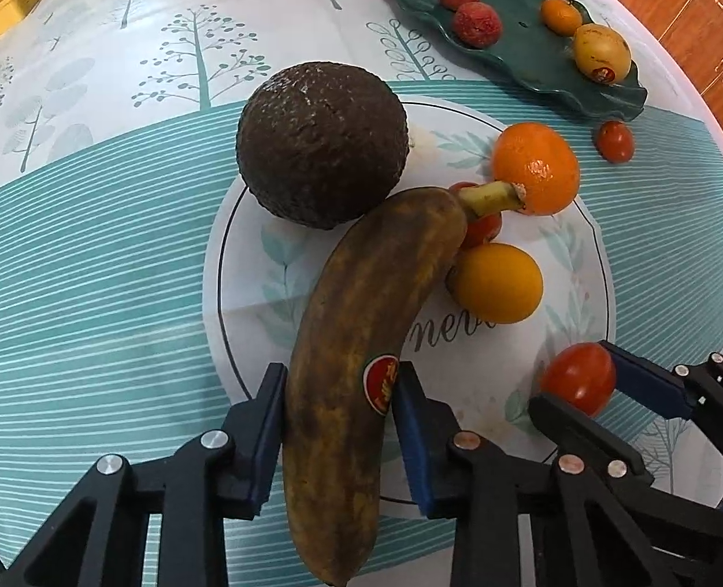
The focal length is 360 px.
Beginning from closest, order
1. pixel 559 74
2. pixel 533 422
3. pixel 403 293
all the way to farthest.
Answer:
pixel 403 293
pixel 533 422
pixel 559 74

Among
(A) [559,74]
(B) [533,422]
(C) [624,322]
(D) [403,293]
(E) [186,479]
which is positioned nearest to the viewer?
(E) [186,479]

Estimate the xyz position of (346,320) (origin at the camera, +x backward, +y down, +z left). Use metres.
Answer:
(-0.101, 0.008, 0.004)

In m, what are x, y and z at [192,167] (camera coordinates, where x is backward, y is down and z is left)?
(-0.145, -0.059, 0.078)

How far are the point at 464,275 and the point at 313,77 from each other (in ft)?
0.285

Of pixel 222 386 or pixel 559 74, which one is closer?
pixel 222 386

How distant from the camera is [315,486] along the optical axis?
9.0 centimetres

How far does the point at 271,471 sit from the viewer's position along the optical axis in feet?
0.270

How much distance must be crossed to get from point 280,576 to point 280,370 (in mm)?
89

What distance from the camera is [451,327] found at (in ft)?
0.466

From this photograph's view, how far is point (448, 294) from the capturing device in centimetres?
14.5

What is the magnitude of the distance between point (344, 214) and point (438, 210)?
3.1 centimetres

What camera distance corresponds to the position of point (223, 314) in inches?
5.14

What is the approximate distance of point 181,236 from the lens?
13.6cm

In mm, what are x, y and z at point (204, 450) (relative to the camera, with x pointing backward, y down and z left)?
(-72, 37, 36)

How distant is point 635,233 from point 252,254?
224 mm

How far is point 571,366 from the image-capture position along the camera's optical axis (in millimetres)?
120

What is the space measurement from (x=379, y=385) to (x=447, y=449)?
1.13 inches

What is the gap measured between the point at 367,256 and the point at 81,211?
144mm

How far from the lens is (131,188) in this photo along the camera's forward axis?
138 mm

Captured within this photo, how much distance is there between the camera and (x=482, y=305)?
0.412ft

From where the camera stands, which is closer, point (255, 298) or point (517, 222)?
point (255, 298)

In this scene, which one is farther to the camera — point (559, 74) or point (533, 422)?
point (559, 74)
